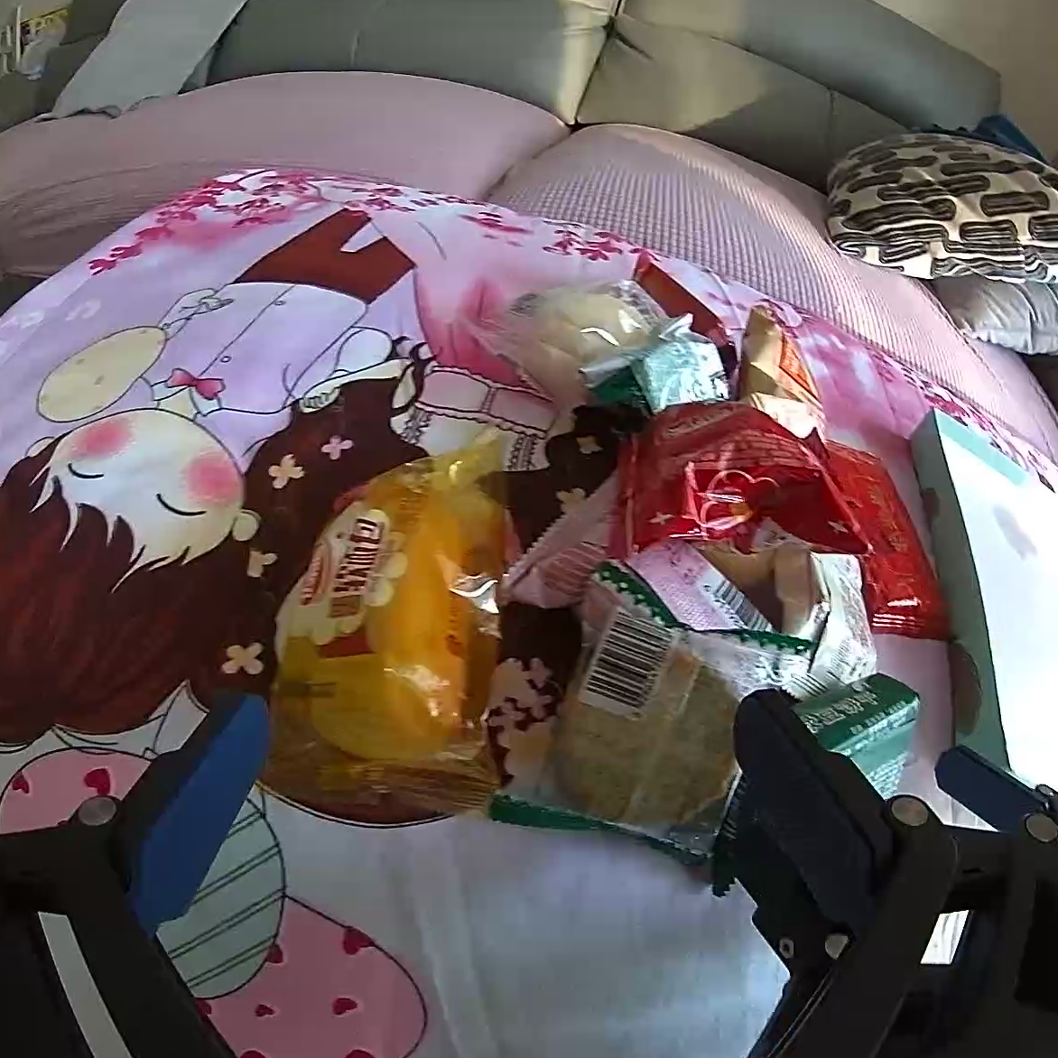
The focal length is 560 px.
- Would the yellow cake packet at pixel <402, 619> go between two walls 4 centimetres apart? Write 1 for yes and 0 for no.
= 0
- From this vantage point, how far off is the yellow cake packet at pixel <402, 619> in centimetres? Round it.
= 12
